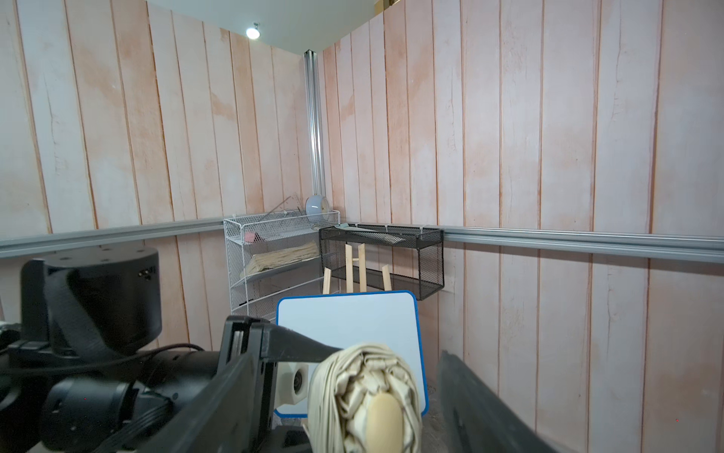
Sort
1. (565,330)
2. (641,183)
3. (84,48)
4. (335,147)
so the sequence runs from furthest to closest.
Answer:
(335,147) → (84,48) → (565,330) → (641,183)

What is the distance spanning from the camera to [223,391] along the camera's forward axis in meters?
0.074

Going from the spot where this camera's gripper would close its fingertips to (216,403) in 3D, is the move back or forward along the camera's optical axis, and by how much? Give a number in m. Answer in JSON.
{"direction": "back", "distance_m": 0.025}

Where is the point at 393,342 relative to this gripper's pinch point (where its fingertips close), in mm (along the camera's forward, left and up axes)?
(408, -90, -171)

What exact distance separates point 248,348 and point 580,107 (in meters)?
0.615

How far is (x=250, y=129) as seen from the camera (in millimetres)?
803

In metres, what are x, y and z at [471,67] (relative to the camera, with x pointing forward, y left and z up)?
(0.580, -0.286, 0.334)

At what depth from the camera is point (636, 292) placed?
41.1cm

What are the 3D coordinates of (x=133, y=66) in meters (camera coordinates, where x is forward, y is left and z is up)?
(0.605, 0.512, 0.352)

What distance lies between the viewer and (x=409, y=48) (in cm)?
69.2

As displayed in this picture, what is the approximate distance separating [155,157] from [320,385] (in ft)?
2.341

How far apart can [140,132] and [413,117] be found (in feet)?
2.276

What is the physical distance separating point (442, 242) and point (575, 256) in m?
0.241

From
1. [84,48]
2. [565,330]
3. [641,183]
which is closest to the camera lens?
[641,183]

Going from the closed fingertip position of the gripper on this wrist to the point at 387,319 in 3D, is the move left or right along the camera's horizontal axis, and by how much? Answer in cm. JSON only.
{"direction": "right", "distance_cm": 8.1}

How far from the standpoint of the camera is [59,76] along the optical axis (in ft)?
1.711

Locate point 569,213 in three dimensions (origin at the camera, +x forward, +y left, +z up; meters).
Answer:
(0.466, -0.412, 0.017)

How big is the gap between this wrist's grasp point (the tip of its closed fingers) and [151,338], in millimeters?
155

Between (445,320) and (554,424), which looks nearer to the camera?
(554,424)

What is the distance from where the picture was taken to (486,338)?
59.0 centimetres

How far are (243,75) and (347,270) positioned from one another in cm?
65.7

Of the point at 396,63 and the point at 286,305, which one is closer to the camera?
the point at 286,305

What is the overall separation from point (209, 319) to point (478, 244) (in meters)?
0.726

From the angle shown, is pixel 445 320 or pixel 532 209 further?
pixel 445 320

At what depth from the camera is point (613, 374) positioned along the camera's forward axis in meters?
0.435

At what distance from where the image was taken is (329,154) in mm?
1001

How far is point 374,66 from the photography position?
79.0 centimetres
